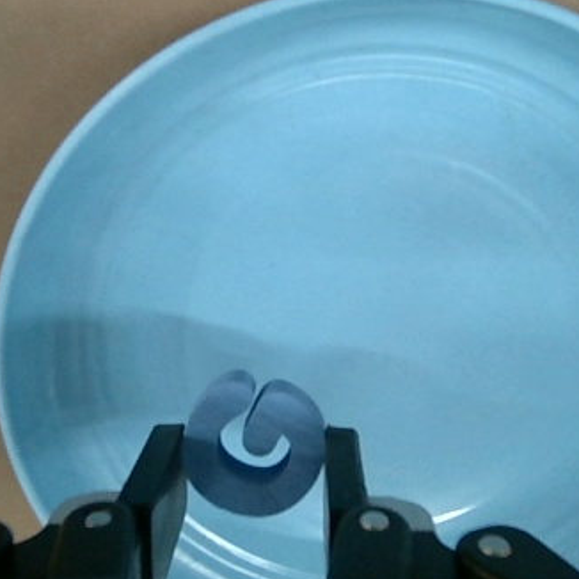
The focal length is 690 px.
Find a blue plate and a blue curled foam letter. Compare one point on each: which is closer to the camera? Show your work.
Blue plate: pixel (436, 205), depth ≈ 17.9 cm
Blue curled foam letter: pixel (238, 485), depth ≈ 14.7 cm
Compare the depths: 14.7 < 17.9
Closer to the camera: blue curled foam letter
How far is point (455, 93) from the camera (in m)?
0.167
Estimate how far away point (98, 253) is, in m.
0.177
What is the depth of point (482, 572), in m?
0.104
